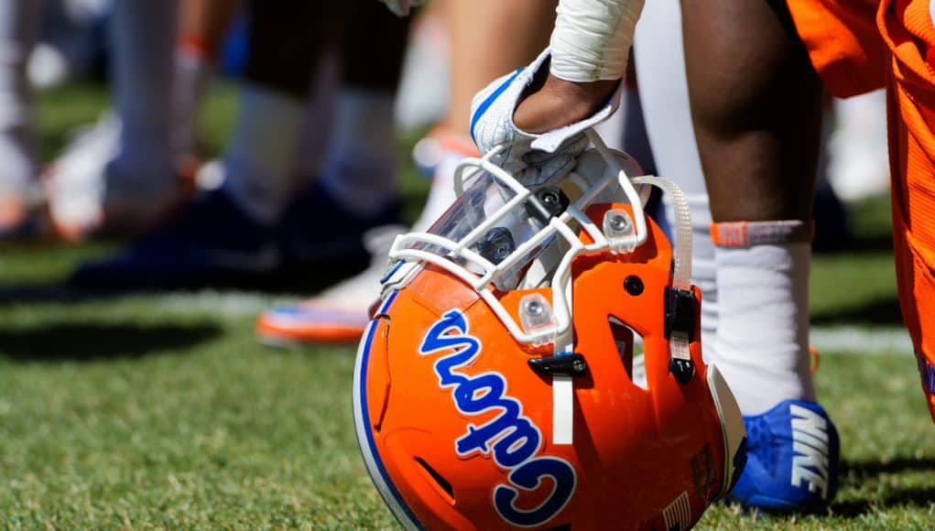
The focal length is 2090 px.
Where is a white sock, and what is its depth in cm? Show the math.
Pixel: (763, 311)
Opposite edges: (761, 222), (765, 410)
Span in the image = √((765 - 761)² + (410 - 222)²) = 188 px
Real span ≈ 16.2 cm
Distance from the camera = focal length · real span / span in the image = 2090 · 16.2 / 188 = 180.1 cm
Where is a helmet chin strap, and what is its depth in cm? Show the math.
Pixel: (563, 395)
Opposite edges: (563, 444), (569, 330)
Span in the image = √((569 - 563)² + (444 - 330)²) = 114 px
Real span ≈ 8.3 cm
Distance from the camera = focal length · real span / span in the image = 2090 · 8.3 / 114 = 152.2 cm
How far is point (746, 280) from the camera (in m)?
1.788
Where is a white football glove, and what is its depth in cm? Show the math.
Pixel: (523, 144)
Opposite edges: (472, 106), (581, 151)
Span in the image = √((581 - 472)² + (151 - 106)²) = 118 px
Real span ≈ 9.0 cm
Distance from the camera = focal length · real span / span in the image = 2090 · 9.0 / 118 = 159.4 cm
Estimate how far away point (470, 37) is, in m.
2.385
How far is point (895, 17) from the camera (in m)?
1.565
